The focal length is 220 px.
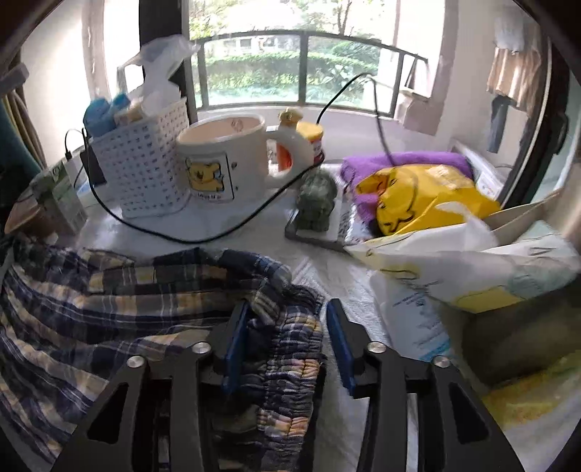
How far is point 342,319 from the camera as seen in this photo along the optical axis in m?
0.095

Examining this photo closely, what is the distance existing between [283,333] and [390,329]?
0.075 metres

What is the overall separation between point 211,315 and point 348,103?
195.9 centimetres

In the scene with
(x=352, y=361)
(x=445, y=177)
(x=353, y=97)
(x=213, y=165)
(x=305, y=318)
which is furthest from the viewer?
(x=353, y=97)

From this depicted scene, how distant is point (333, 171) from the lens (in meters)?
0.264

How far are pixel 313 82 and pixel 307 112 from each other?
0.893ft

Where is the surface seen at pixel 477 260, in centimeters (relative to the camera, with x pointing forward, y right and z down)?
(7.2, 8.3, 0.6)

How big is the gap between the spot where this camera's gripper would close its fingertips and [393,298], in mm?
67

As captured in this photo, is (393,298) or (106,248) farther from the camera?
(106,248)

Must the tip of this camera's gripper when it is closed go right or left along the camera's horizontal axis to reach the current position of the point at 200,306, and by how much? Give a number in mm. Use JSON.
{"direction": "left", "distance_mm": 55}

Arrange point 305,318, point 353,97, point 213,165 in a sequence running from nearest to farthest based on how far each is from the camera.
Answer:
1. point 305,318
2. point 213,165
3. point 353,97

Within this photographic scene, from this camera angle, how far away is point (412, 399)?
102mm

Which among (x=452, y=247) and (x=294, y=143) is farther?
(x=294, y=143)

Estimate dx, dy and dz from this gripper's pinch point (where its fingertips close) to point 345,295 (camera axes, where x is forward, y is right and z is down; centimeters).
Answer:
(3.4, 4.2, 0.0)

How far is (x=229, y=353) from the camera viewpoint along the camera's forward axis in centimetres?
7.3

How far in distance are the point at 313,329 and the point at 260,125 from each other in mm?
191

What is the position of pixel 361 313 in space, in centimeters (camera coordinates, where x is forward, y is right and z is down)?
(15.2, 5.3, 4.8)

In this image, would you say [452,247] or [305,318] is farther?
[305,318]

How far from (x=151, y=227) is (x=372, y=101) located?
1.965m

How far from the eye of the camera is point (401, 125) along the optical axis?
143.4 centimetres

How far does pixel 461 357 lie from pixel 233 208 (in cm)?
24.6

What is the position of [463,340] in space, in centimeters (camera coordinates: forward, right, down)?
(11.6, 12.9, 6.8)

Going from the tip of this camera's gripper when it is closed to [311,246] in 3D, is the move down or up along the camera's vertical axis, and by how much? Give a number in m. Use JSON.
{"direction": "up", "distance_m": 0.037}

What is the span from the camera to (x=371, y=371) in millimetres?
69

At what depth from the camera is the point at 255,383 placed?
9.0cm

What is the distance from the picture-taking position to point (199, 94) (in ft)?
4.519

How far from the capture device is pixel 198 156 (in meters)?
0.186
